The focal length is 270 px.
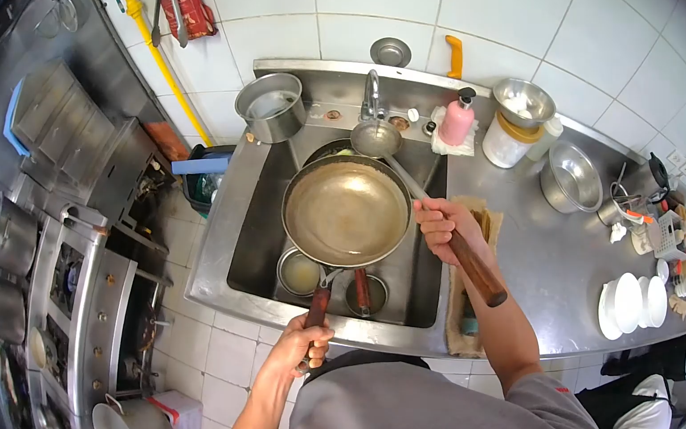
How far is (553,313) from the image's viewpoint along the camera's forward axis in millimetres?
534

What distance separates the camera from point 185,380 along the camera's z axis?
117.4 centimetres

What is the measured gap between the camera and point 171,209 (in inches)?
63.83

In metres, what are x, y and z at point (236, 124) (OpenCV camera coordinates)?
(-0.527, -0.446, 1.231)

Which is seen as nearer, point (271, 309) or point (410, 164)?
point (271, 309)

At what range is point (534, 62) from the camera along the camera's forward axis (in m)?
0.499

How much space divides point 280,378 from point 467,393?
0.895ft

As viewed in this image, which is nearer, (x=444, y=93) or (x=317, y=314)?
(x=317, y=314)

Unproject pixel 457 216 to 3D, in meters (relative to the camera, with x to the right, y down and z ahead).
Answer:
(0.165, 0.003, 0.372)

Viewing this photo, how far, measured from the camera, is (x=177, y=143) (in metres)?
1.244

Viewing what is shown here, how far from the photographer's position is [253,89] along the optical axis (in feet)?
2.393

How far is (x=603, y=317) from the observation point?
0.483 metres

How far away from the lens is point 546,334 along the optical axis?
1.672 ft

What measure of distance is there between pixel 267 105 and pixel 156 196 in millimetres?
1401

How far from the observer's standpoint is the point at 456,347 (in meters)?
0.519

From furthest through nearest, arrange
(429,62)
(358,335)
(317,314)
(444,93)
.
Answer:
(444,93) > (429,62) > (358,335) > (317,314)

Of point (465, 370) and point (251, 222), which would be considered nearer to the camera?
point (251, 222)

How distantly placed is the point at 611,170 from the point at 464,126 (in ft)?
2.276

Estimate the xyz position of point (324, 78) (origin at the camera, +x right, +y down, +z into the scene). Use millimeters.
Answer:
(-62, -424, 783)

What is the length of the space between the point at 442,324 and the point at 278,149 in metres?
0.662

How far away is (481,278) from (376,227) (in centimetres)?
35.4

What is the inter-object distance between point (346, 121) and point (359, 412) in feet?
2.516

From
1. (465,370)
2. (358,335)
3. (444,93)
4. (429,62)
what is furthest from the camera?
(465,370)
